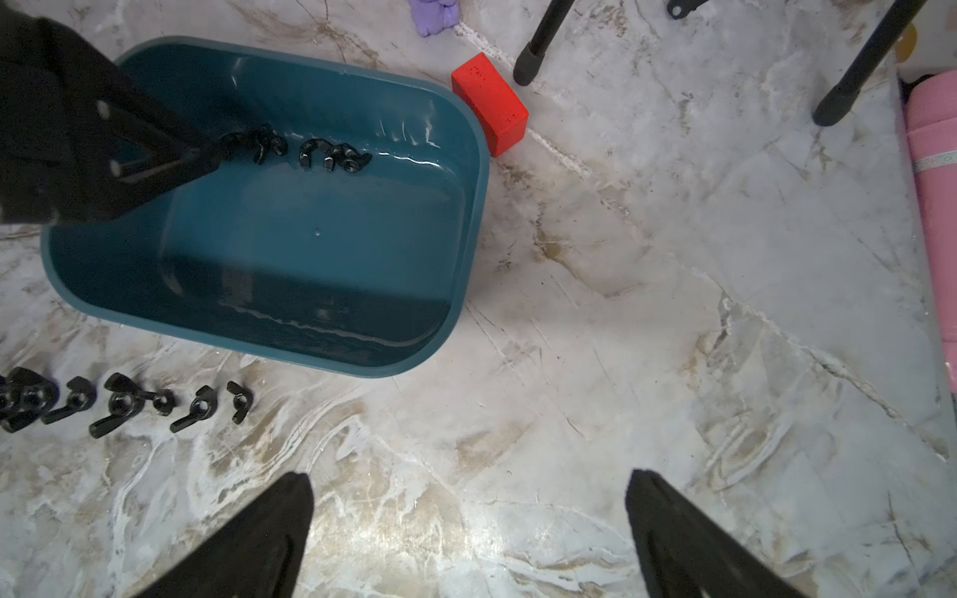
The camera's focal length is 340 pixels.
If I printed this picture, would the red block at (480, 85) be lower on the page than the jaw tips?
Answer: no
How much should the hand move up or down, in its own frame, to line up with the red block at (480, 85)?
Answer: up 4.2 in
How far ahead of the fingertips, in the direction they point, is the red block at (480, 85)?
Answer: 8.4 in
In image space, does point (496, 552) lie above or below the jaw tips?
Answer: below
